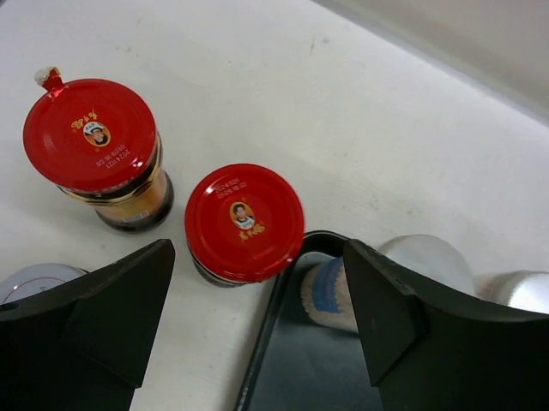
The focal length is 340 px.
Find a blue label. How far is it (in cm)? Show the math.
Location: (324, 301)
Opposite edges: (325, 311), (328, 262)
Size in pixels = sqrt((328 - 325)^2 + (311 - 262)^2) = 49 px
Actual size: about 3.8 cm
Depth = focal length * actual size / size in pixels = 340 * 3.8 / 49 = 26.4 cm
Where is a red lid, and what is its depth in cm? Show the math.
Location: (244, 223)
Opposite edges: (185, 222), (304, 222)
Size in pixels = 304 - 185 = 119 px
Actual size: about 6.4 cm
Depth = focal length * actual size / size in pixels = 340 * 6.4 / 119 = 18.3 cm
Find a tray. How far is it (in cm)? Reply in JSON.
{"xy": [307, 366], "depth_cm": 29.5}
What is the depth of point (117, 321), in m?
0.097
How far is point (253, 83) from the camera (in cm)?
35.7
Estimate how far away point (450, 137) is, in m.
0.389
